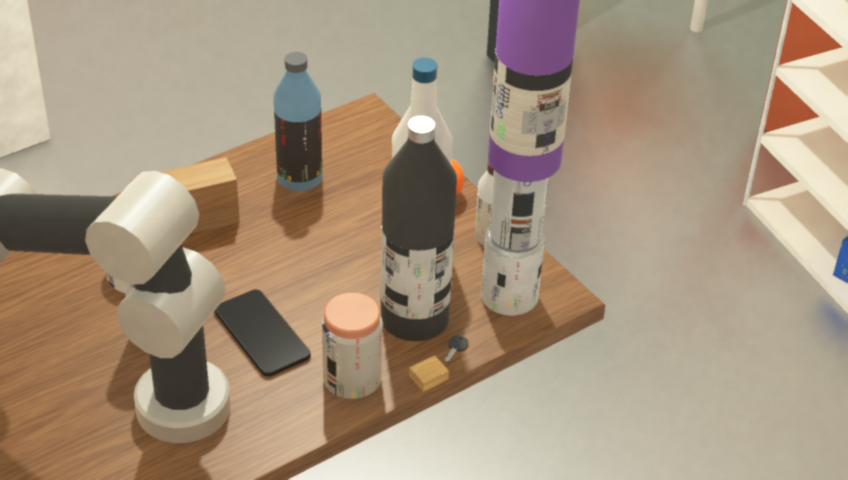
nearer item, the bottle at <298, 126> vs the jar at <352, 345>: the jar
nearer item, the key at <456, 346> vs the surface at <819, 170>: the key at <456, 346>
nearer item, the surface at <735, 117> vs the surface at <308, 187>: the surface at <308, 187>
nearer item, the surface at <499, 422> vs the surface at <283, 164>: the surface at <283, 164>
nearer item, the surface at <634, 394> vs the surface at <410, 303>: the surface at <410, 303>
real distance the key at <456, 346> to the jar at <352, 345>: 0.18 m
